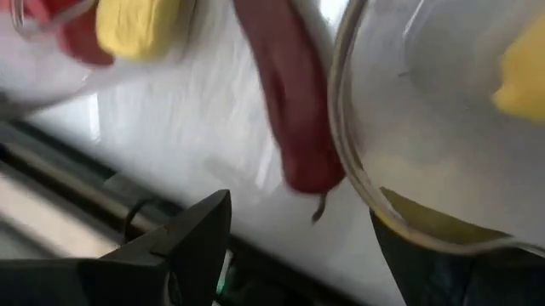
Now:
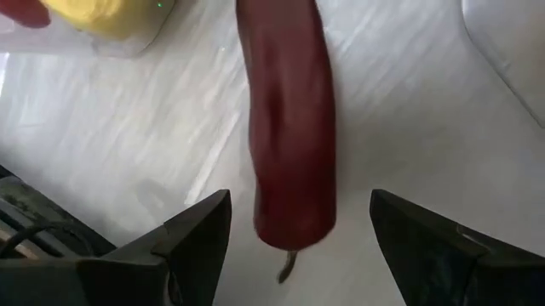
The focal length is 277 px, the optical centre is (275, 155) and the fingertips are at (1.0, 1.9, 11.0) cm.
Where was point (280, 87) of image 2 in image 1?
[278, 74]
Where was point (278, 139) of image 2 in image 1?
[283, 111]
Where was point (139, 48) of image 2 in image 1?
[177, 57]
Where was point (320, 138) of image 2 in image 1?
[319, 98]
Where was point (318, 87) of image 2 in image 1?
[308, 63]
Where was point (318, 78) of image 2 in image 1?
[306, 57]
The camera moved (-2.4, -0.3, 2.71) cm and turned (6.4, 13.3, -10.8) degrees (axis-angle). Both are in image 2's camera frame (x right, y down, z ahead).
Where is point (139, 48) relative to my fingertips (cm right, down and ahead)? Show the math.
Same point in image 1: (177, 57)
Lens distortion: small
With the camera's turn undone = (177, 57) rotated by (-6.4, -13.3, 10.8) degrees = (122, 58)
Parallax in x = 122 - 139 = -17 px
Pixels from centre = 122 - 275 = -153 px
Depth = (focal length * move right - pixels from centre * move ahead) / parallax = (277 * (-2.4) - (-153) * 2.71) / (-17) = (-664.8 - (-414.63)) / (-17) = -250.17 / (-17) = 14.7 cm
Right of the camera = (x - centre x) * depth / focal length = (139 - 275) * 14.7 / 277 = -7.2 cm
Down from the camera = (y - centre y) * depth / focal length = (48 - 155) * 14.7 / 277 = -5.7 cm
From the fingertips = (right, down, depth) - fingertips = (-7.2, -5.7, 14.7) - (1.0, 1.9, 11.0) = (-8.2, -7.6, 3.7) cm
Would closing now pinch that exact spot? no
